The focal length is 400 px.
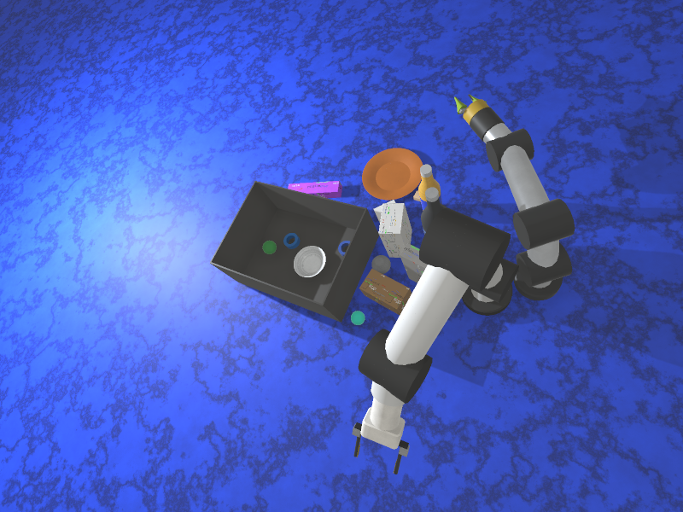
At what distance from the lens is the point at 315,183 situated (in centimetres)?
138.2

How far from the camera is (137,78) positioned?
2.035m

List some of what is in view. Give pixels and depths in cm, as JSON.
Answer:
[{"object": "plate", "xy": [392, 173], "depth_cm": 134.7}, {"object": "box", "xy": [319, 189], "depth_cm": 136.6}]

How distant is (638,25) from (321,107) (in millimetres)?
1092

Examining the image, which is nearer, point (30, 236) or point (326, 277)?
point (326, 277)

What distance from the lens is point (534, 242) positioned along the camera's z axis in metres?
0.861

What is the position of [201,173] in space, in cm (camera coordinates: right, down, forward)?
(-56.6, -33.2, 161.9)

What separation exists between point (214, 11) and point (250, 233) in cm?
144.6

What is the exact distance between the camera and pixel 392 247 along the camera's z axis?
1161 mm

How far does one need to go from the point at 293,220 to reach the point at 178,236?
47.2 cm

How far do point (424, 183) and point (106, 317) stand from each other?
1.218m

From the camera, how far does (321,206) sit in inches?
48.98

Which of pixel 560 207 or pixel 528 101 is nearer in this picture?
pixel 560 207

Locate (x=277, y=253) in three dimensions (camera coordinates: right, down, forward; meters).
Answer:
(-0.217, -0.007, 1.352)

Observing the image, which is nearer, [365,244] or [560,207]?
[560,207]

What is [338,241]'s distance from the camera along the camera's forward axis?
1.301m

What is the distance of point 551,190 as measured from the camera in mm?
1167

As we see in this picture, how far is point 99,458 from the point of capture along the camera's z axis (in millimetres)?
1239
